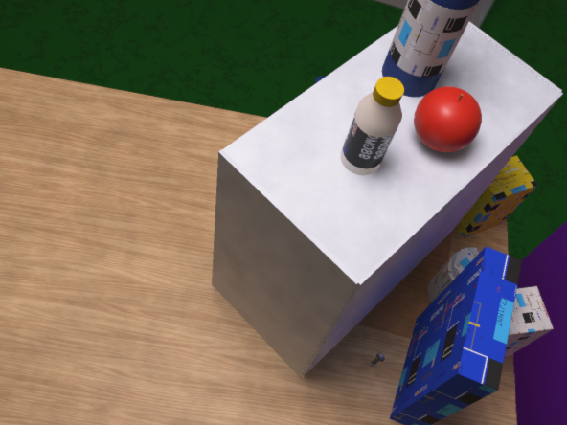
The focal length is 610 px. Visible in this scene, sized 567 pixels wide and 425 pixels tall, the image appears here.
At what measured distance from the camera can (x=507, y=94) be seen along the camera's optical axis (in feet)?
2.707

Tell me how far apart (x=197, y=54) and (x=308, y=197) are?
1.995 metres

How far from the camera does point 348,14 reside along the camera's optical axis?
2775 mm

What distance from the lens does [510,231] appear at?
91.31 inches

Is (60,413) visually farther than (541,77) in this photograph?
Yes

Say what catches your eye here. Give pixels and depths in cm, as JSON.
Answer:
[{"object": "bottle", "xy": [373, 127], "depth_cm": 65.2}, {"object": "box", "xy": [498, 199], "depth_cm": 107.0}]

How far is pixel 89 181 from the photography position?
45.67 inches

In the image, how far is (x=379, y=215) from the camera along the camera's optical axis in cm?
70.8

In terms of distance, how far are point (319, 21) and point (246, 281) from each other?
2.053 meters

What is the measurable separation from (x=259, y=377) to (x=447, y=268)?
1.215 feet

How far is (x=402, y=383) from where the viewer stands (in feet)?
3.337

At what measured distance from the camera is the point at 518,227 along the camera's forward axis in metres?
2.333

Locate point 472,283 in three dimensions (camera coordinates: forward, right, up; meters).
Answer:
(0.835, 0.260, -0.098)

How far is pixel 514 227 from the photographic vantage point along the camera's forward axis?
2.330 metres

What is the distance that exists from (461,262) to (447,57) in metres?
0.397

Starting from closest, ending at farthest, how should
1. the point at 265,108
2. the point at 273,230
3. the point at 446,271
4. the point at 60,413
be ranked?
1. the point at 273,230
2. the point at 60,413
3. the point at 446,271
4. the point at 265,108

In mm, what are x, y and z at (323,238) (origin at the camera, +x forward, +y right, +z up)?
(684, 45, -30)
